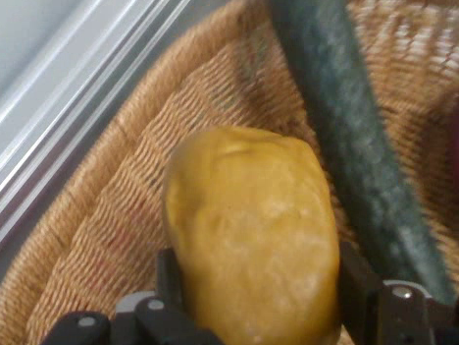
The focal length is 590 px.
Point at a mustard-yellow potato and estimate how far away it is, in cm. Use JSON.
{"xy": [250, 227], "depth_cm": 16.0}
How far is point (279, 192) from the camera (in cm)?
16.5
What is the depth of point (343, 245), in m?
0.172
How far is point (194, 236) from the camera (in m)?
0.162
